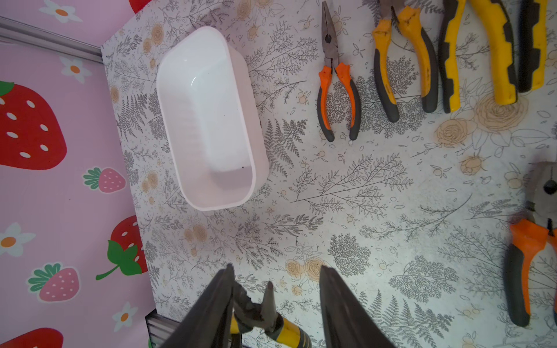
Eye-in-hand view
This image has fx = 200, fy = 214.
In the direction the gripper is pointing, how far off is the glossy white storage box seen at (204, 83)? (in mm) Leave out the unit. -> 342
Is the orange-and-black pliers seen at (329, 44) left or right of the gripper, and by how much? (in mm) -> 69 to the right
As seen by the hand camera, should the hand move up or down to line up on the orange-and-black pliers seen at (329, 44)? -> up
